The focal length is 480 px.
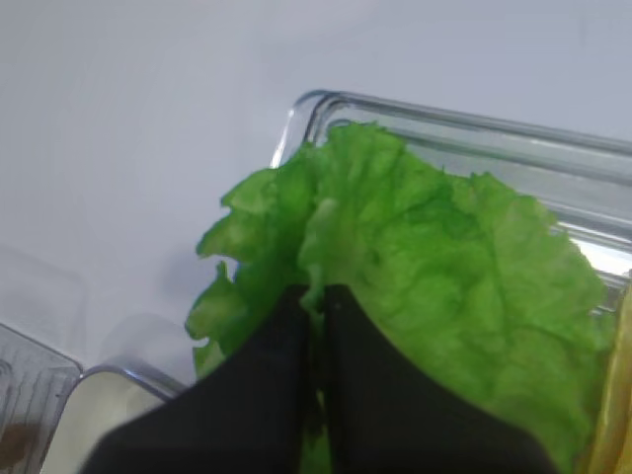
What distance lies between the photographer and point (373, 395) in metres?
0.069

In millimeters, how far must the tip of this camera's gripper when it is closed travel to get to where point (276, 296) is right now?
14

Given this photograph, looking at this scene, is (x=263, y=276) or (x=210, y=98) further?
(x=210, y=98)

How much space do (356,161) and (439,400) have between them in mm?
92

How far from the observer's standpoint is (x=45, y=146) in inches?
12.03

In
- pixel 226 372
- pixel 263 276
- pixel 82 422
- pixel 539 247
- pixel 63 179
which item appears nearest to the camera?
pixel 226 372

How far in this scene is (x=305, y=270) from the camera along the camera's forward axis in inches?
5.34

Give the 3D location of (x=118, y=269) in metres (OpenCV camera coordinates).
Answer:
(-0.110, 0.026, 0.265)

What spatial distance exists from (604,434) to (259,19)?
0.768 ft

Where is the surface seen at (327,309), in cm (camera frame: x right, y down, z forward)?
(0.2, 1.9, 10.4)

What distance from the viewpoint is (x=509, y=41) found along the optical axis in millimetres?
202

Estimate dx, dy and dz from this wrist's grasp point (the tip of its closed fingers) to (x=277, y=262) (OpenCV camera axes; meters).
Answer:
(-0.011, -0.014, 0.009)

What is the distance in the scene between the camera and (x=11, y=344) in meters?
0.285

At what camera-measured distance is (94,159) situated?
0.941 feet

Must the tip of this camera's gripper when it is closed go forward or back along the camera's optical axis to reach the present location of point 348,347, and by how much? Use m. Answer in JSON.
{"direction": "back", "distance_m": 0.036}

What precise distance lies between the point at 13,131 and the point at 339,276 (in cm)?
28.2

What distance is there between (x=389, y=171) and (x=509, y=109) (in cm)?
7.6

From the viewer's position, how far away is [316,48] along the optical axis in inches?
9.41

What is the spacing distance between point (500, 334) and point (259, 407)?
0.352ft

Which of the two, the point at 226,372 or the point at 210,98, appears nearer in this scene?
the point at 226,372

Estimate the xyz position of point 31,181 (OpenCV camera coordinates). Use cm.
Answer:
(-18.1, -2.6, 30.5)

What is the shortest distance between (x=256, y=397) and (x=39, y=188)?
11.38 inches

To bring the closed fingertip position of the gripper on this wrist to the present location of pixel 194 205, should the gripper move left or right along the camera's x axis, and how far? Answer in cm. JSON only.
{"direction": "left", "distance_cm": 6.5}

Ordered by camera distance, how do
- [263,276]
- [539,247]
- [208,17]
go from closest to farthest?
[263,276] → [539,247] → [208,17]

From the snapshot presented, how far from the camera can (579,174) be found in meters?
0.179

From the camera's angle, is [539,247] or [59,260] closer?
[539,247]

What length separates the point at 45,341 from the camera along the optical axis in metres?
0.278
